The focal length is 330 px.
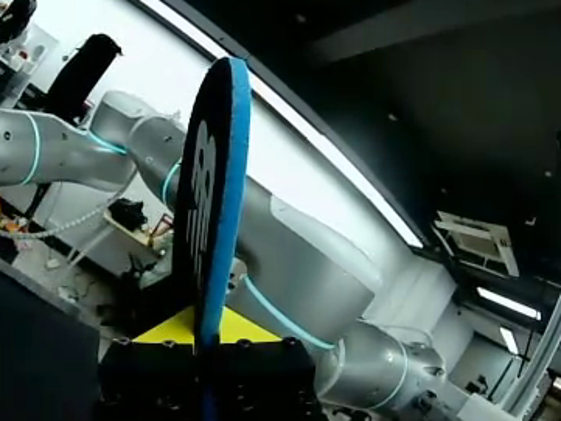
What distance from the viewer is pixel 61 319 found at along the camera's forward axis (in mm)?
731

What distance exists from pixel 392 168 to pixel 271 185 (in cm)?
152.7

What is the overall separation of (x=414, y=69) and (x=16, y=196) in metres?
3.910

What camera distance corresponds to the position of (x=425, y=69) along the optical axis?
8.399ft

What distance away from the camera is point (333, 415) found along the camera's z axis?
3583 millimetres

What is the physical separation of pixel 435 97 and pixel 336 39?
1.135m

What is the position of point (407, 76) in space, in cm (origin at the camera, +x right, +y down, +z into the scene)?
(127.9, -122.1, 280.9)

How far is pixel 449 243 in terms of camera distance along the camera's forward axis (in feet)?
12.344

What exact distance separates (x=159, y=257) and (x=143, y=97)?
1.522 metres

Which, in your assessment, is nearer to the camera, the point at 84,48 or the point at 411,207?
the point at 84,48

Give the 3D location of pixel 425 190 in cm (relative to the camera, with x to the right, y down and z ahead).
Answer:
(197.6, -23.0, 414.9)

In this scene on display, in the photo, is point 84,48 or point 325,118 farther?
point 325,118

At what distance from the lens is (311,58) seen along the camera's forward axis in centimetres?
299.0

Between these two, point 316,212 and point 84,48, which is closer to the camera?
point 84,48

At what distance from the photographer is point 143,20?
2.645m

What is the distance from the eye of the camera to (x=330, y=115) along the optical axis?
3.345 meters

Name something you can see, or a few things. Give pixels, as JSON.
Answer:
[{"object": "insole", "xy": [216, 191]}]

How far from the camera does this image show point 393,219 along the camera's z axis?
166.32 inches
